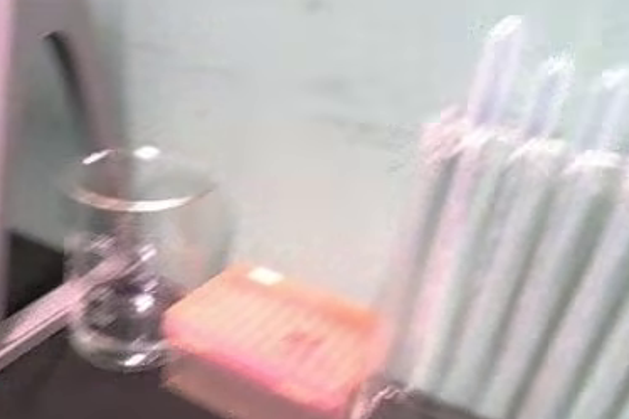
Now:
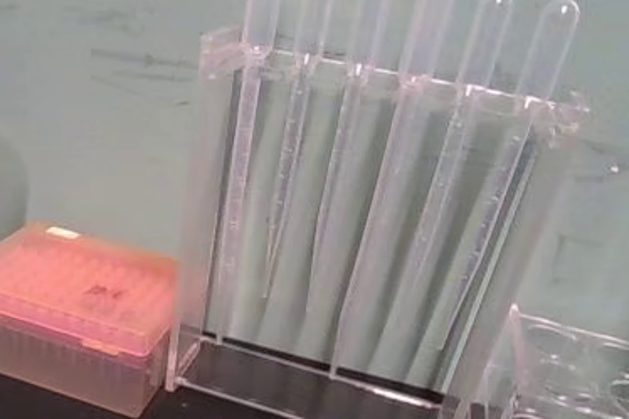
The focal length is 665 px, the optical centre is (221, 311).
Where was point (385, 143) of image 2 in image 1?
[602, 226]
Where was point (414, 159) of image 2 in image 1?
out of view
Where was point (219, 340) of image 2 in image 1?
[403, 394]
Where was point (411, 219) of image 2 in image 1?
[621, 303]
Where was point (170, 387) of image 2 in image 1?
out of view
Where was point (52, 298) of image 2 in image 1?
[254, 342]
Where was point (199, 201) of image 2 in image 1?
[400, 264]
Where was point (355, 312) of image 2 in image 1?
[547, 385]
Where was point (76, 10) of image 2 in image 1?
[302, 78]
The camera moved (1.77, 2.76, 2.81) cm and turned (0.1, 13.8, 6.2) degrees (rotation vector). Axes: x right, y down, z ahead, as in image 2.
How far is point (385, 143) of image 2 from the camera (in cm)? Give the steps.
Match in image 1: (602, 226)
Lens distortion: small
Corrected for the turn = (602, 226) rotated by (-0.1, -13.8, -6.2) degrees = (402, 207)
Disparity in y = 207 − 143 = 64 px
Pixels from centre = 207 − 311 = -104 px
Depth = (focal length × move down − pixels from centre × move ahead) / disparity = (665 × 2.76 − (-104) × 2.81) / 64 = (1835.4 − (-292.24)) / 64 = 2127.64 / 64 = 33.2 cm
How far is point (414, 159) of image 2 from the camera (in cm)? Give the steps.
Match in image 1: out of view, so can't triangulate
Depth by eye ≈ 33.5 cm
